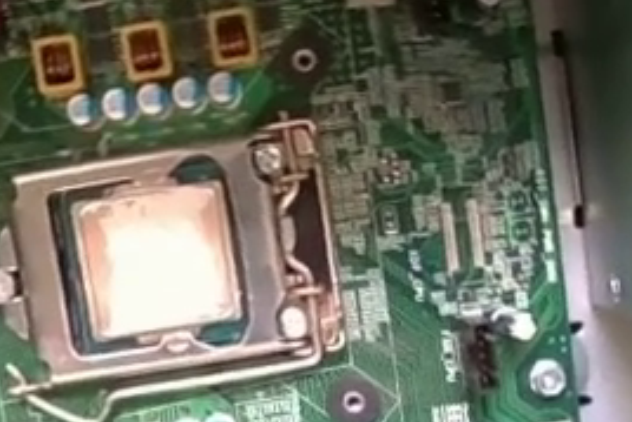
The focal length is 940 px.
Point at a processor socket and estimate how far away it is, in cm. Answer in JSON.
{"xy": [168, 262], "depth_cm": 19.8}
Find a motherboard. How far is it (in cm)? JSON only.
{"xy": [53, 128], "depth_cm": 19.9}
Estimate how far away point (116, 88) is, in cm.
19.5
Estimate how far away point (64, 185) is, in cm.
19.7
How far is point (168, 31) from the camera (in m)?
0.195
